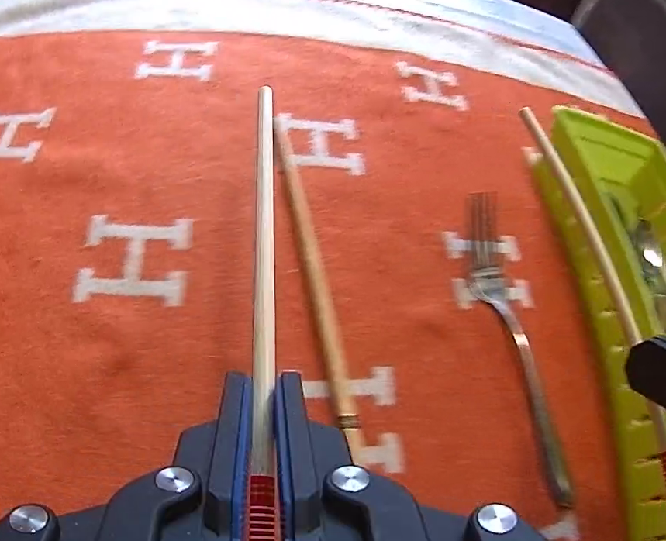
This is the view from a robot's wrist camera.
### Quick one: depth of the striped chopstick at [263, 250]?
6.1 inches

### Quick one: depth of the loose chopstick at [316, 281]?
8.2 inches

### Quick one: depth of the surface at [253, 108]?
10.3 inches

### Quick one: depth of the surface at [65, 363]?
6.4 inches

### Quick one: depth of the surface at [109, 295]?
7.2 inches

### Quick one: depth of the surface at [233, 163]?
9.3 inches

